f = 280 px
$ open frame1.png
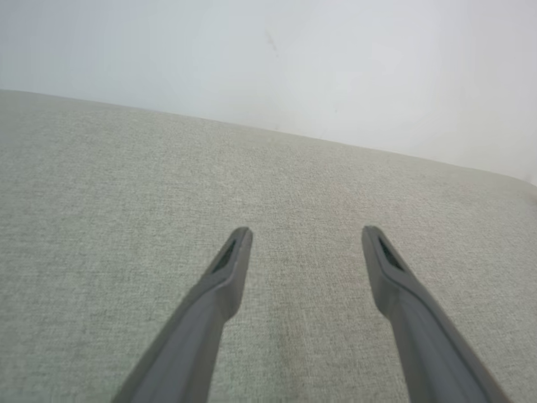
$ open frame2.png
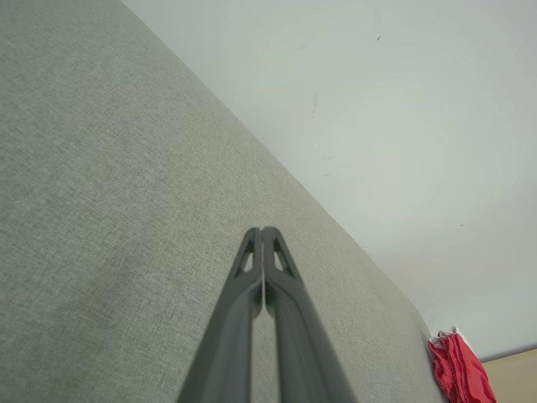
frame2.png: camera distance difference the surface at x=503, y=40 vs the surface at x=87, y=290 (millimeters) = 372
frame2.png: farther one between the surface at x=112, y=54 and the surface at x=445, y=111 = surface at x=445, y=111
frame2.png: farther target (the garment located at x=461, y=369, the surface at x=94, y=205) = garment located at x=461, y=369
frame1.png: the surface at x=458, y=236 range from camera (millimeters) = 245
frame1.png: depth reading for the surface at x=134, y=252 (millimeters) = 167
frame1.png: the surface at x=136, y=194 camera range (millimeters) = 205
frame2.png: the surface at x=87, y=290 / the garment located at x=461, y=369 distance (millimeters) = 585
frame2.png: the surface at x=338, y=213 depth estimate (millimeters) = 774
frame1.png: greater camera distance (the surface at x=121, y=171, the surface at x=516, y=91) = surface at x=516, y=91
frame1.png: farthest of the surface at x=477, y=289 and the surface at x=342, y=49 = surface at x=342, y=49
